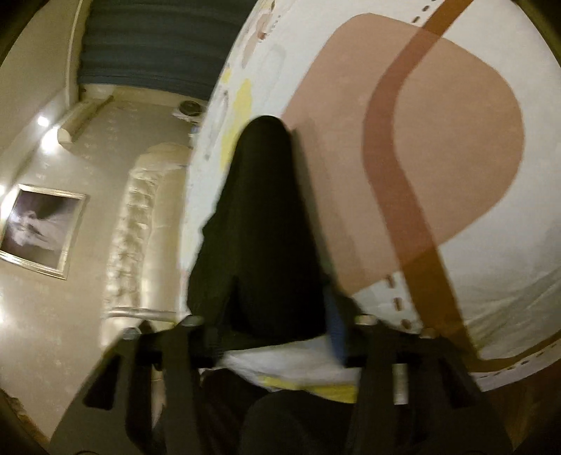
Find the patterned sheet. Give the pixel, then the depth in cm.
=> (438, 140), 7.2 centimetres
If I'm looking through this camera, how far away is pixel (175, 110)? (in cm) Digits only.
=> 254.8
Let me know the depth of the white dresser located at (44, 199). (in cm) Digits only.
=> no white dresser visible
Is pixel (350, 191) less than 6 centimetres away from where the picture was taken?
=> no
